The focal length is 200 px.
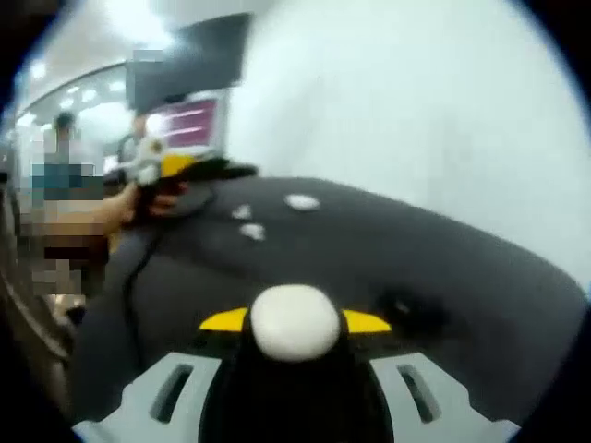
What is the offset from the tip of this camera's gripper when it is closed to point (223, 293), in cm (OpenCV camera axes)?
(-7.2, 0.4, 2.1)

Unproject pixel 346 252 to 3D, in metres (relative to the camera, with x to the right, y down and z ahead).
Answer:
(0.061, 0.036, 0.230)

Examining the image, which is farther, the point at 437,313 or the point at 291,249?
the point at 291,249

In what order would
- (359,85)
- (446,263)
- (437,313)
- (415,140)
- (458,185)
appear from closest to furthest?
(437,313), (446,263), (458,185), (415,140), (359,85)

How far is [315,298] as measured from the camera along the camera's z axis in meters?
0.104

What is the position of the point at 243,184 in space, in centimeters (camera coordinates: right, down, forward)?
(-18.5, -13.5, 65.6)

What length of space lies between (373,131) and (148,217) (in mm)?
701

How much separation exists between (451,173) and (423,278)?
0.410m

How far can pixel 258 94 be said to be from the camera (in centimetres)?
130.6

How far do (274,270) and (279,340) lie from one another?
0.362 ft

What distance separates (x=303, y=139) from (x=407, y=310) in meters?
0.963

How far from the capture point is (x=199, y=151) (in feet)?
2.265

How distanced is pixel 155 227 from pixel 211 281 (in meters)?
0.190

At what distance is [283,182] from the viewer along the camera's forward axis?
0.716 metres

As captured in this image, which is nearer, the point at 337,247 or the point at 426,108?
the point at 337,247

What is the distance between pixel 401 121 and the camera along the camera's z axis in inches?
19.42

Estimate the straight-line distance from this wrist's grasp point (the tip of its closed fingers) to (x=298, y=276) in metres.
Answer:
0.053

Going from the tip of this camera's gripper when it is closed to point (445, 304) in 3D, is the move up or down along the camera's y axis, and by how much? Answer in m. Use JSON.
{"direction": "down", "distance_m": 0.020}

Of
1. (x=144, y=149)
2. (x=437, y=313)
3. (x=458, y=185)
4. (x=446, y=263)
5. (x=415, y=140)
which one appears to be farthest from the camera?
(x=415, y=140)

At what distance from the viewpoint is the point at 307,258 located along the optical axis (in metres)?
0.213

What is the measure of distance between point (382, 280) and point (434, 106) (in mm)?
536

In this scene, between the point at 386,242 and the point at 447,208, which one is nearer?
the point at 386,242

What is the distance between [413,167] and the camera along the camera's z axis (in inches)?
19.71

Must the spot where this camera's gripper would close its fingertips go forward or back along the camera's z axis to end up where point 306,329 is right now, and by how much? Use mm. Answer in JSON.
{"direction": "back", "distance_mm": 44}

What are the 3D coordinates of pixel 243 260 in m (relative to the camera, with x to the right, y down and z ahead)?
(-0.056, 0.040, 0.200)

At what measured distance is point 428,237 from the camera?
0.921 feet

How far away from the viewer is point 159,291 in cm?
13.5
